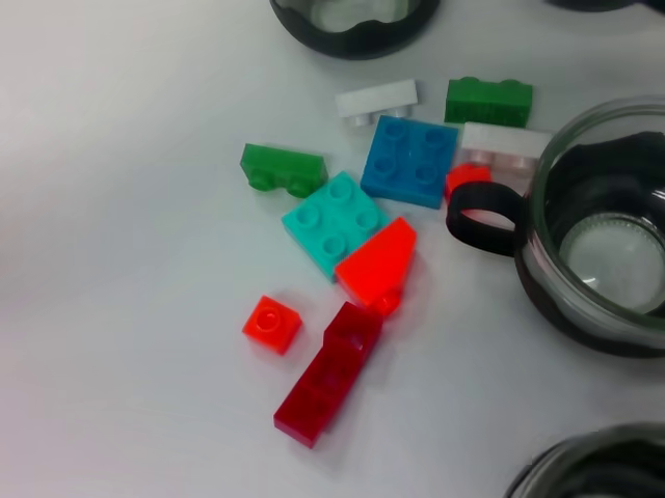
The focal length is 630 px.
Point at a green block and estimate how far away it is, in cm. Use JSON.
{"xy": [271, 168], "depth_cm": 24.3}
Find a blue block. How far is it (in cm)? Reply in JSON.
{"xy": [409, 160], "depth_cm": 24.0}
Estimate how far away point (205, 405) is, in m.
0.222
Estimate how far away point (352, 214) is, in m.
0.236
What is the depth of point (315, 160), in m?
0.243
